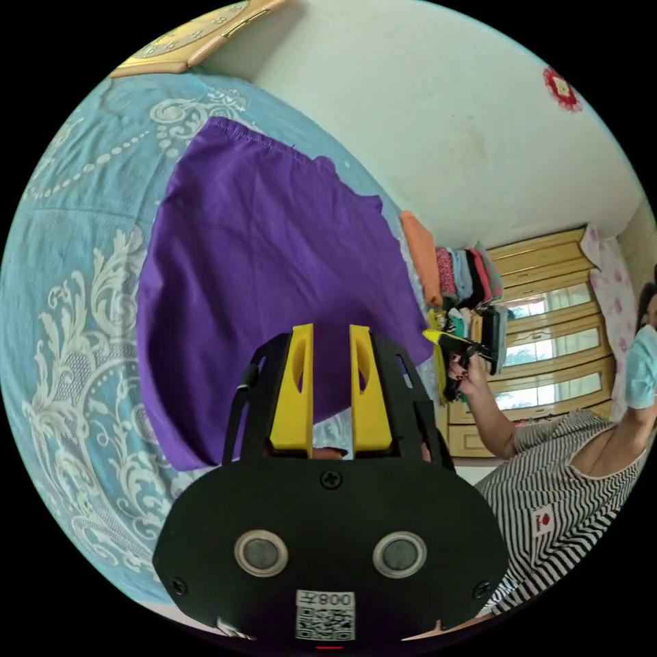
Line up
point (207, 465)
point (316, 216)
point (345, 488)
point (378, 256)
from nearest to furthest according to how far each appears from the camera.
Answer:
point (345, 488) → point (207, 465) → point (316, 216) → point (378, 256)

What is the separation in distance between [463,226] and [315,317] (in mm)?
1387

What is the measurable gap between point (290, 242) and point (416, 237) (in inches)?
30.90

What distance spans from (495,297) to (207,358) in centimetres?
153.2

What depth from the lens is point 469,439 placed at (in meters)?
1.392

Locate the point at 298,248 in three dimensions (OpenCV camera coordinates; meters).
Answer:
(-0.046, -0.117, 0.245)

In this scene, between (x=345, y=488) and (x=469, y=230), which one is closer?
(x=345, y=488)

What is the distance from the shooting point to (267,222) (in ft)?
0.710

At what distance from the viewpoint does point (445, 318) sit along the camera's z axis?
79.3cm

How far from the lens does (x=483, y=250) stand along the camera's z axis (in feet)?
3.451

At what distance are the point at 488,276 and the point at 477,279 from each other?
0.108 meters

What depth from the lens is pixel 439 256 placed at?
1.108 meters

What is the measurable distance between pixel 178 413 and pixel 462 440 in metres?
2.148

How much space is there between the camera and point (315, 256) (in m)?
0.262

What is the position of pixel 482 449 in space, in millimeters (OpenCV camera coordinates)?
(1445, 1116, 1296)

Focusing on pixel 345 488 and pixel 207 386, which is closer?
pixel 345 488

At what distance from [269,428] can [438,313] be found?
3.043ft

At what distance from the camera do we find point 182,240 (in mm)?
137

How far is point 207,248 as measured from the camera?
15.8 centimetres

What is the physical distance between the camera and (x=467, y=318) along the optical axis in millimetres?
716

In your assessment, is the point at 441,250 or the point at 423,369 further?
the point at 441,250

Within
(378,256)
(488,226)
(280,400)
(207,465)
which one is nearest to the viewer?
(280,400)

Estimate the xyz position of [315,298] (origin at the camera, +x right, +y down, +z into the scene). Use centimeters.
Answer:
(-2.1, -4.8, 25.3)
